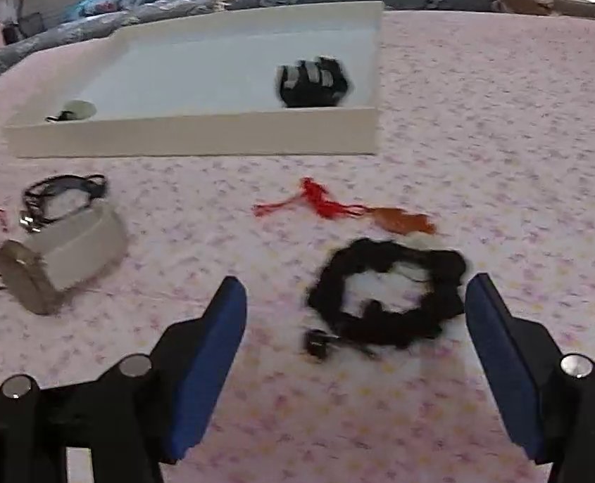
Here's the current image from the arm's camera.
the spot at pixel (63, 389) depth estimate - 3.0 in
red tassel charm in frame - yep
